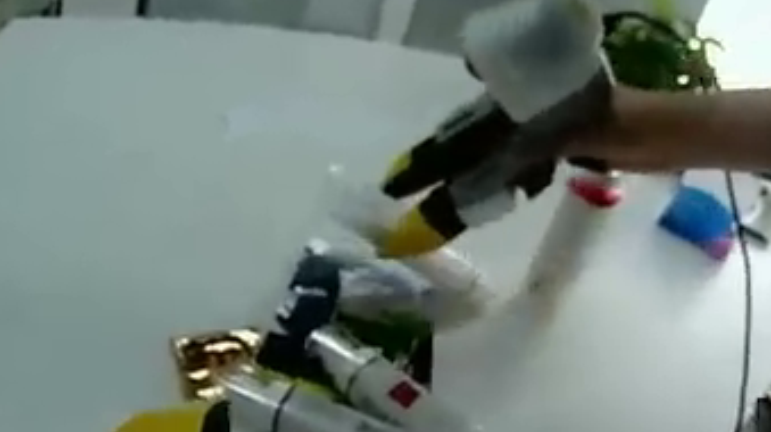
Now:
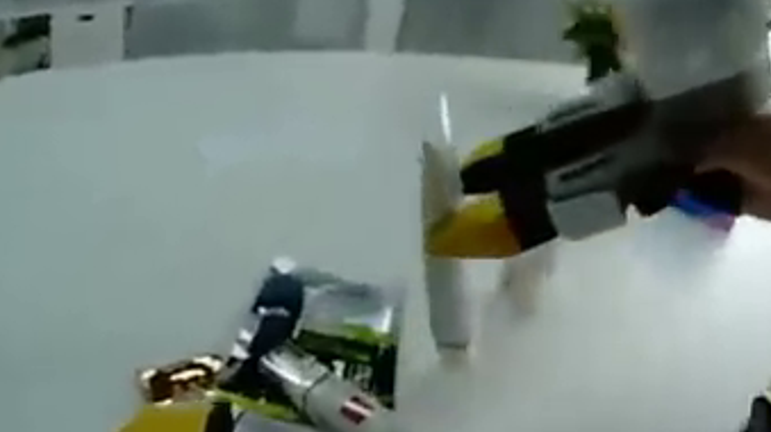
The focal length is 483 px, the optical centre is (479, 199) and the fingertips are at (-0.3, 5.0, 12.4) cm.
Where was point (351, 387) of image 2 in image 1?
[397, 371]
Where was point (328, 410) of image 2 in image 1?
[376, 392]
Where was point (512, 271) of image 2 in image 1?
[542, 275]
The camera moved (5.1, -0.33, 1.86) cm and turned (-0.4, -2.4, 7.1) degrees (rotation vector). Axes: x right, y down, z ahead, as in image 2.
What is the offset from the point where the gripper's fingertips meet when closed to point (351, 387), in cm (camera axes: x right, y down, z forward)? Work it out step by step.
Same point in image 1: (397, 371)
Lens distortion: too large to triangulate
Depth ≈ 26.2 cm
Right of the camera ≈ -7.5 cm
Down from the camera ≈ 11.1 cm
Offset = (right, down, depth) - fingertips = (-7.5, 11.1, 26.2) - (-0.3, 5.0, 12.4) = (-7.2, 6.1, 13.8) cm
Between the fingers? no
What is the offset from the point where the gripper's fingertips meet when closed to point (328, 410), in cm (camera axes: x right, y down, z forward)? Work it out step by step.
Same point in image 1: (376, 392)
Lens distortion: too large to triangulate
Depth ≈ 24.4 cm
Right of the camera ≈ -8.5 cm
Down from the camera ≈ 11.9 cm
Offset = (right, down, depth) - fingertips = (-8.5, 11.9, 24.4) - (-0.3, 5.0, 12.4) = (-8.2, 6.9, 12.0) cm
Between the fingers? no
